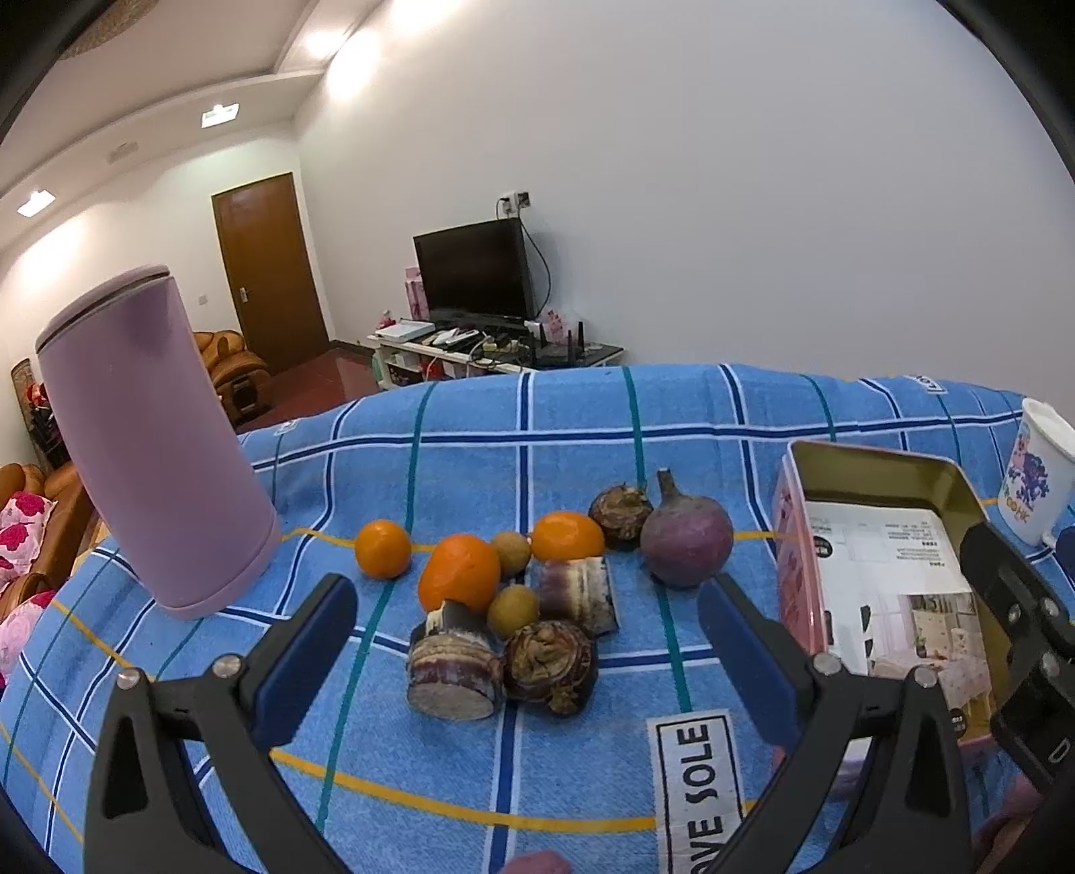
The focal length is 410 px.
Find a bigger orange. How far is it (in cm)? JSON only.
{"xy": [565, 535], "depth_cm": 21.8}
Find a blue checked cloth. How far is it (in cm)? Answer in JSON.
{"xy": [404, 790], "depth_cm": 12.6}
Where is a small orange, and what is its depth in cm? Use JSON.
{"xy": [382, 544], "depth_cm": 23.2}
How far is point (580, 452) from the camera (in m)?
0.278
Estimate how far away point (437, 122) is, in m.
1.581
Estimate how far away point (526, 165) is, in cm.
140.6
